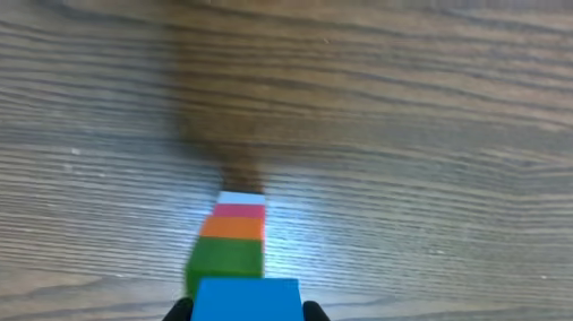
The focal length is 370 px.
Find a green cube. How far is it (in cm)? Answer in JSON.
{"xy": [225, 258], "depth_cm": 13.2}
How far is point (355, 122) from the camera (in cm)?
20.3
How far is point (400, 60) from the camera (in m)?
0.19
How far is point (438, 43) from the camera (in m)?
0.19
